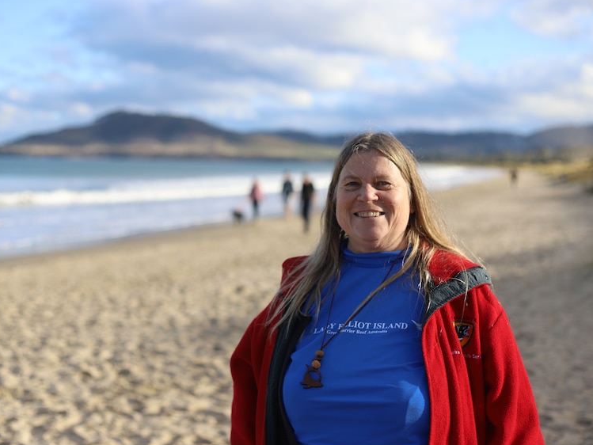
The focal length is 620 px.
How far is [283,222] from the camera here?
22511 mm

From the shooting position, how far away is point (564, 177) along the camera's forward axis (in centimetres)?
4845

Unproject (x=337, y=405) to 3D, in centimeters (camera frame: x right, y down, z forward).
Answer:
(13, 59, 203)

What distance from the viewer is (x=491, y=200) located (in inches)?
1312

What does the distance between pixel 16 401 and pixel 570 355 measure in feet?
16.2

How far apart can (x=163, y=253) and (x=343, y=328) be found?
13.0 metres

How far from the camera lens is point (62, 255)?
14568 mm

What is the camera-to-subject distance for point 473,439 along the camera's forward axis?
6.42 ft

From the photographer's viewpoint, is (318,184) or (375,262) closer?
(375,262)

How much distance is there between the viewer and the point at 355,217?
2256 millimetres

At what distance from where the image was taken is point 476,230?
17418mm

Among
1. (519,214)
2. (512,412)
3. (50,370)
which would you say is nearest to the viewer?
(512,412)

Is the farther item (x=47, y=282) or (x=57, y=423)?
(x=47, y=282)

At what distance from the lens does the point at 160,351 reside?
261 inches

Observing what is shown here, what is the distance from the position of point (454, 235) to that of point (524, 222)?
17861 mm

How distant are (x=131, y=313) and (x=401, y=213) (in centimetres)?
677

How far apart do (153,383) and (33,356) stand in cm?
155

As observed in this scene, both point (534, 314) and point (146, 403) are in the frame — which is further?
point (534, 314)

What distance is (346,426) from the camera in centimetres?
202

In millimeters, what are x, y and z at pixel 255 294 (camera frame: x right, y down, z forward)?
(-618, 1087, 9352)

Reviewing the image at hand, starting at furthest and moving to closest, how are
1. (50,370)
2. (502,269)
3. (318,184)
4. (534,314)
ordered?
(318,184) → (502,269) → (534,314) → (50,370)

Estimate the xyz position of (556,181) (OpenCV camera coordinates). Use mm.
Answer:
(19965, -3125, 48368)

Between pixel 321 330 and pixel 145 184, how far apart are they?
49078mm
